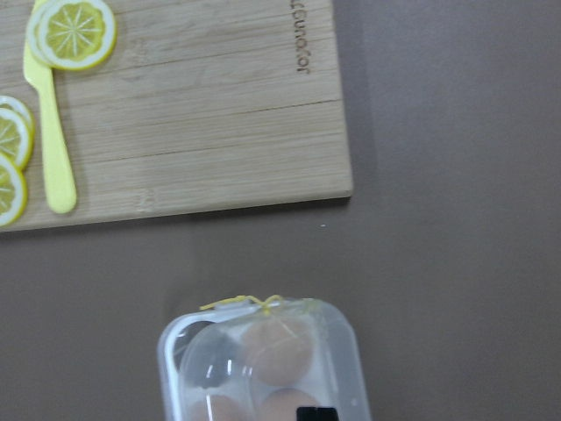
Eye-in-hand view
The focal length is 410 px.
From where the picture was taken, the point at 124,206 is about 29cm away.
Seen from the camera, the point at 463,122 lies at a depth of 27cm.
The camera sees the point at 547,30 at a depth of 27cm.
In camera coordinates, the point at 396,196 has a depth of 28cm.
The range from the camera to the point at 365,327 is 27cm.
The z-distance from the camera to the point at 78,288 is 30cm.
